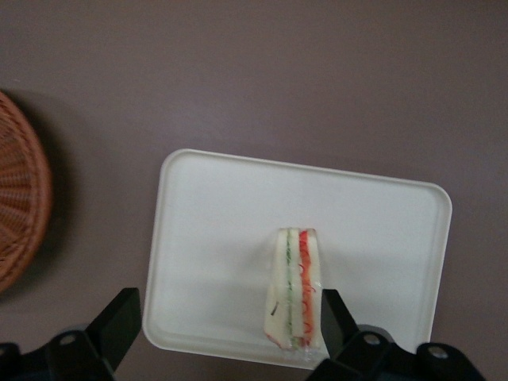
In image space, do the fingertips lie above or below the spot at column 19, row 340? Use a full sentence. In the picture, the fingertips are above the spot at column 19, row 340.
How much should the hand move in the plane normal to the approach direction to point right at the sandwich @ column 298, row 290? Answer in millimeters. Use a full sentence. The alignment correction needed for the sandwich @ column 298, row 290 in the gripper's frame is 63 millimeters to the right and 93 millimeters down.
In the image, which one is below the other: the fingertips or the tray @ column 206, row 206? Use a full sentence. The fingertips appear below the tray @ column 206, row 206 in the image.
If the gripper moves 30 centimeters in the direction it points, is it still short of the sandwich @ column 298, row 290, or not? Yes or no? No
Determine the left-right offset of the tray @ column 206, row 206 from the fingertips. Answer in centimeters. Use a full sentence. For the fingers to line up with the tray @ column 206, row 206, the hand should shift 5.1 centimeters to the left.
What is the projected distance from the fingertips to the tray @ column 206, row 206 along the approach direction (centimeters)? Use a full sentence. Measured along the approach axis, the fingertips are short of the tray @ column 206, row 206 by 24.4 centimeters.
